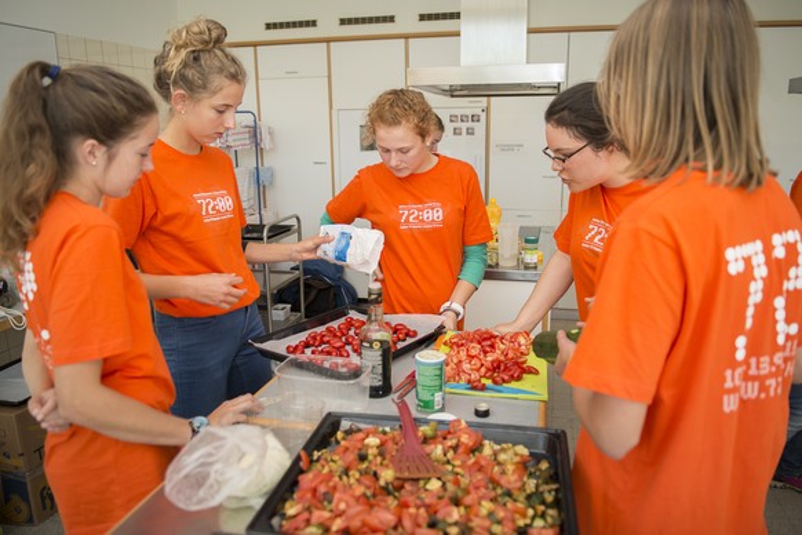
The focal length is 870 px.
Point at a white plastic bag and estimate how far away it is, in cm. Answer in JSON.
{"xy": [226, 468], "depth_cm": 154.3}
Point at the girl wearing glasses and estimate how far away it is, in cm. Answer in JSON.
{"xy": [586, 200], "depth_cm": 219.0}
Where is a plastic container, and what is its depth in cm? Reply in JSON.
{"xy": [324, 384], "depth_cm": 194.6}
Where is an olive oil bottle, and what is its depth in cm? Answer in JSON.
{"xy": [378, 345], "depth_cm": 194.0}
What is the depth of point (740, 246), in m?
1.35
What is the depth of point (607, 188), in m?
2.13
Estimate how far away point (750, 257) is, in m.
1.36
